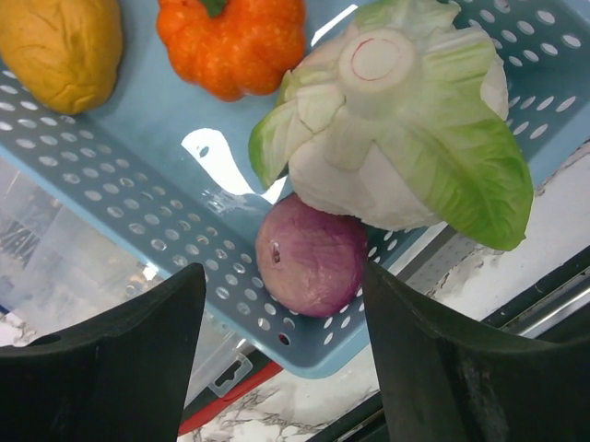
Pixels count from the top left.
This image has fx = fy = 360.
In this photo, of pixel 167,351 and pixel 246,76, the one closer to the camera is pixel 167,351.
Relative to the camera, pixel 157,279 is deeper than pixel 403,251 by 67 millimeters.
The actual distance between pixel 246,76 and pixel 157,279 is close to 150 millimeters.
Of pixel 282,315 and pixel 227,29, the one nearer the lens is pixel 227,29.
